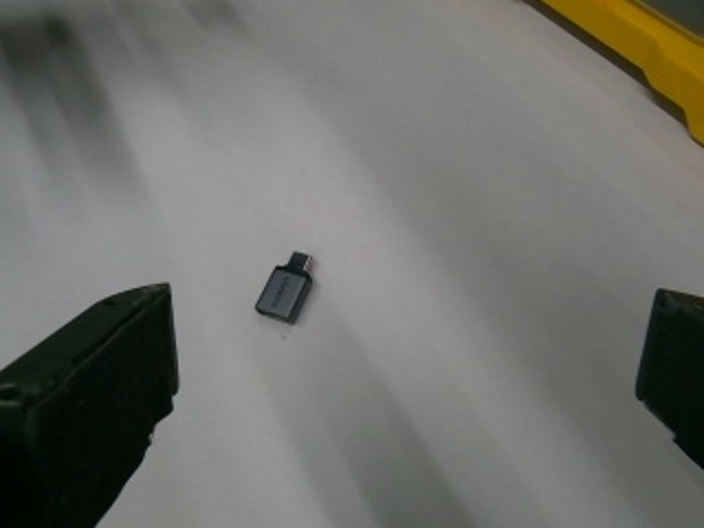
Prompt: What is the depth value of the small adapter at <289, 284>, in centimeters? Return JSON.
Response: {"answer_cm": 17.3}

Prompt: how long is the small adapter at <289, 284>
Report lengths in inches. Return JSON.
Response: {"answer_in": 1.1}

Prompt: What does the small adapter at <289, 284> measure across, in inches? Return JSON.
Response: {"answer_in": 0.6}

